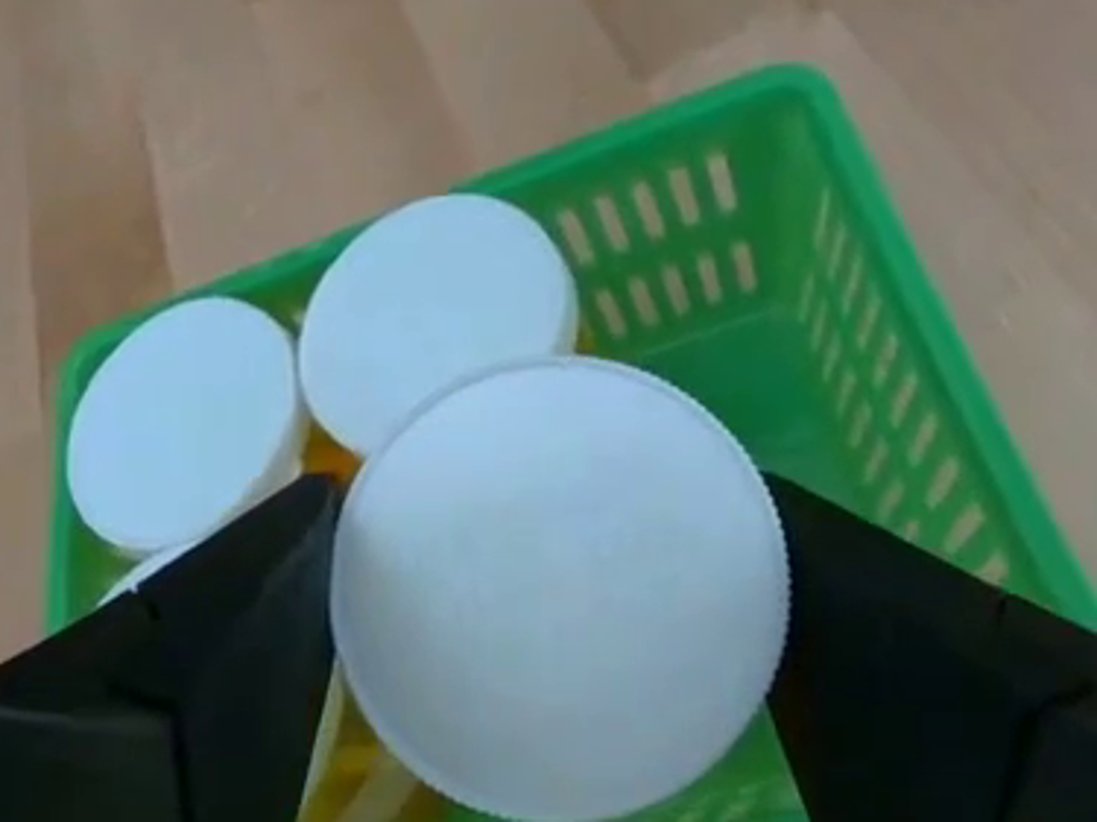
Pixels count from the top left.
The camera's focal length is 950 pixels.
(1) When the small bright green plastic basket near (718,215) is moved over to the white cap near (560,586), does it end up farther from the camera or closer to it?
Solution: closer
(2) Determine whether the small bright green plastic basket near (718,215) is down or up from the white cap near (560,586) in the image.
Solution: up
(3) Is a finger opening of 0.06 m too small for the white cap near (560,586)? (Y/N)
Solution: N
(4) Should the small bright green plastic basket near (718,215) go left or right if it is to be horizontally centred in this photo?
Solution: left
